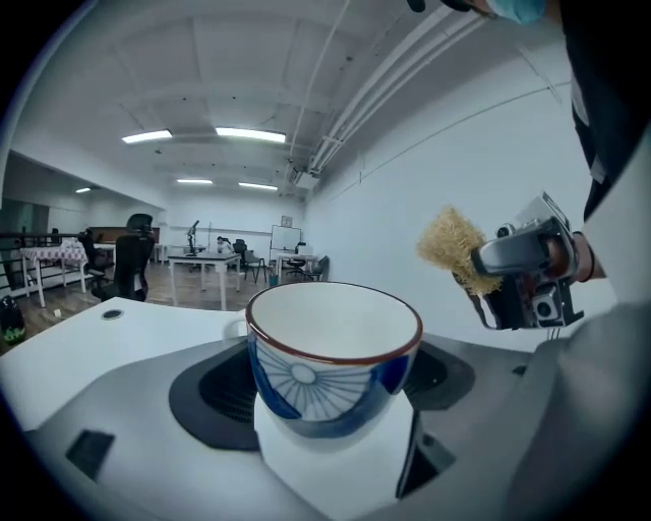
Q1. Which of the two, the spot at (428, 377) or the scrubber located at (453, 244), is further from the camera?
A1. the scrubber located at (453, 244)

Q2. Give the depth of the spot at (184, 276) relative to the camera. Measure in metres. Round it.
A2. approx. 3.18 metres

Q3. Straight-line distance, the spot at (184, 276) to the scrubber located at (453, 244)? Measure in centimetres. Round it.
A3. approx. 496 centimetres

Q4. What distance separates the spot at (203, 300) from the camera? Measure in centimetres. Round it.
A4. approx. 210 centimetres

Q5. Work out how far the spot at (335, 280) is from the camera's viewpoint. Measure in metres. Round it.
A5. approx. 3.11 metres

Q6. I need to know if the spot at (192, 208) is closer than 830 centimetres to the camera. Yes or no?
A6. yes

